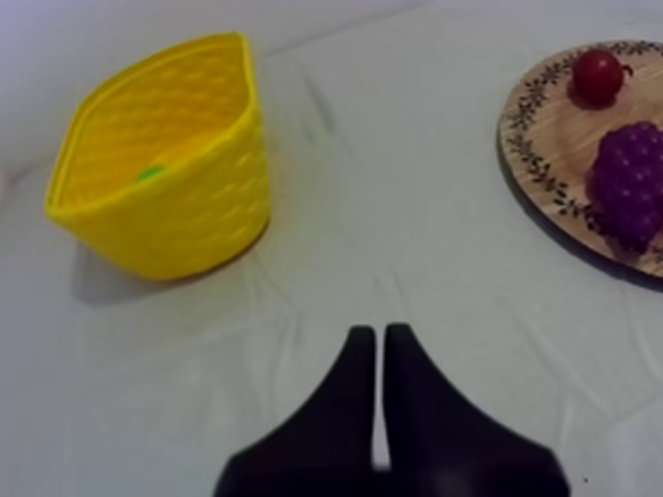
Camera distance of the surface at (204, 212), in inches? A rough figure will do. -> 15 inches.
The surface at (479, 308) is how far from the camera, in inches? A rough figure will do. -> Roughly 13 inches.
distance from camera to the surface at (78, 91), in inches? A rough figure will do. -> Roughly 25 inches.
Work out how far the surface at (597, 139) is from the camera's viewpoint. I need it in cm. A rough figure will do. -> About 40 centimeters from the camera.
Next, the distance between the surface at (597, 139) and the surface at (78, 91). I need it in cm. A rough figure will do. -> 64 centimeters
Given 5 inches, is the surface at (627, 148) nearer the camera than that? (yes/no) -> no
